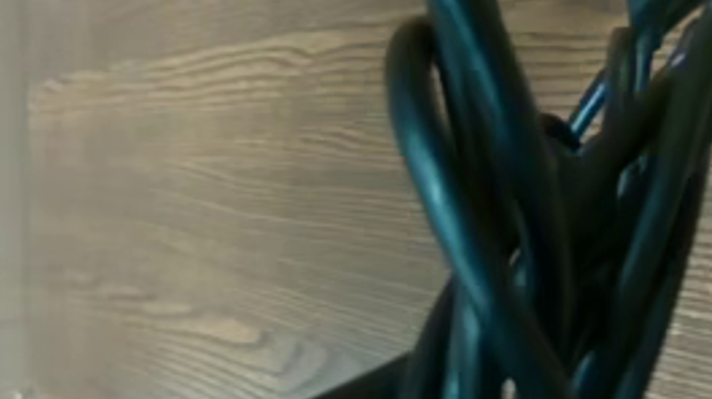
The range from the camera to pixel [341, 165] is 435 millimeters.
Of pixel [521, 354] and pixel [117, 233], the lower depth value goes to pixel [521, 354].
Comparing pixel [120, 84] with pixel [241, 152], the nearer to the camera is pixel [241, 152].
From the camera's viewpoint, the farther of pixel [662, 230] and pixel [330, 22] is pixel [330, 22].
